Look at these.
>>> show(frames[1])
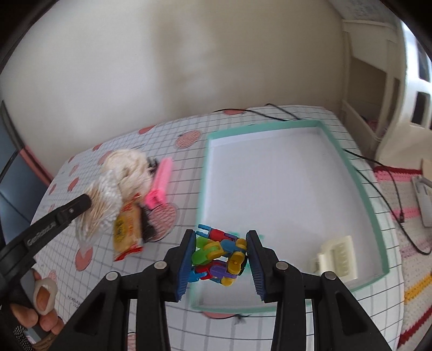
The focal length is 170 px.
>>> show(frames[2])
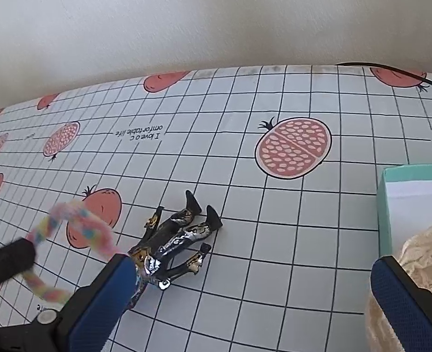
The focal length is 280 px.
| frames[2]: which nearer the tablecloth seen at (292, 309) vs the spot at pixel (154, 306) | the tablecloth seen at (292, 309) |
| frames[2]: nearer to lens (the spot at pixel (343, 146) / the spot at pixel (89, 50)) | the spot at pixel (343, 146) |
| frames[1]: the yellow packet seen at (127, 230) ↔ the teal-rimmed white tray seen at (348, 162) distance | 0.332 m |
